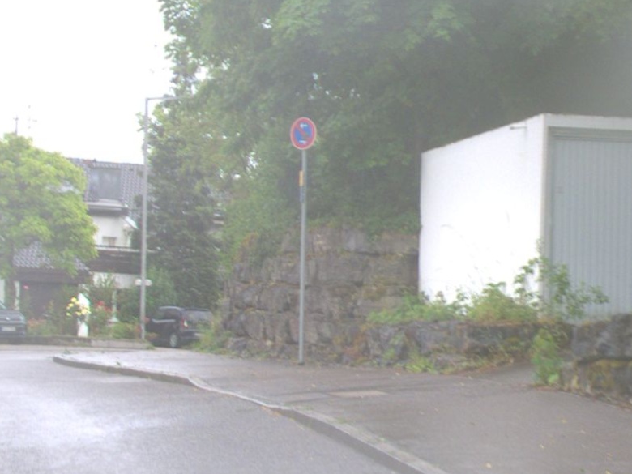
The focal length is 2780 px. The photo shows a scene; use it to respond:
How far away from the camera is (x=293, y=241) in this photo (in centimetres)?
4279

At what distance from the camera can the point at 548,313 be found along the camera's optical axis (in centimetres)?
2946

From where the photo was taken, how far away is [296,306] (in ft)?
135

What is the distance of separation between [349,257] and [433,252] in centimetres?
146

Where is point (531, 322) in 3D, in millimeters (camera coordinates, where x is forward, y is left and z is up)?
(29436, -2295, -896)

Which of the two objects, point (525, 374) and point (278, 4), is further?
point (278, 4)

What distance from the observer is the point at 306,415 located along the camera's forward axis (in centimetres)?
2161

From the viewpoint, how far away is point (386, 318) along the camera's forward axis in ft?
114

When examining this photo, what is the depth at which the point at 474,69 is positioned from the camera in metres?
45.6

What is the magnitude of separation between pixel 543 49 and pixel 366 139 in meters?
2.95

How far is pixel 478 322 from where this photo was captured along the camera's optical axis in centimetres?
2993

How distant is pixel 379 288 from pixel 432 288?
1249 millimetres

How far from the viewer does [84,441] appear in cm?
1891

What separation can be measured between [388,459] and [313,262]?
23.0 meters

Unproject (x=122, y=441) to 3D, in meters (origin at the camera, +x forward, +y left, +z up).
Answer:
(18.90, 1.32, -1.38)

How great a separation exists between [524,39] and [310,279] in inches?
183

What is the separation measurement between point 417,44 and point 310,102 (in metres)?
2.08

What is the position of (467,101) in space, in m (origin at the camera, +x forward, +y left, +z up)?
(37.38, -2.04, 1.81)

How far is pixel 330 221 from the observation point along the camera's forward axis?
39264 mm
